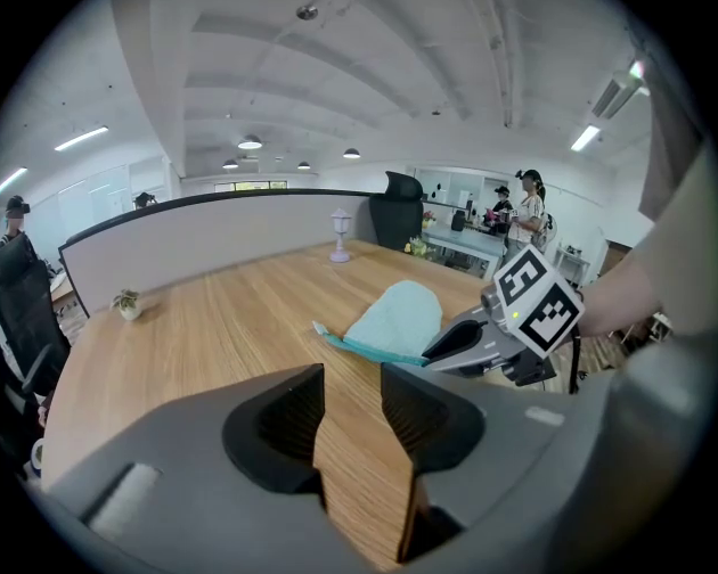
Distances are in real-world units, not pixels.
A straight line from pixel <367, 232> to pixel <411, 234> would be 0.333 meters long.
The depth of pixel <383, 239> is 1.004 meters.
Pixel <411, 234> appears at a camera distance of 1.159 meters.
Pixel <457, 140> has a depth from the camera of 3.557 meters.
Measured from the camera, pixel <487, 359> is 0.153 meters away.
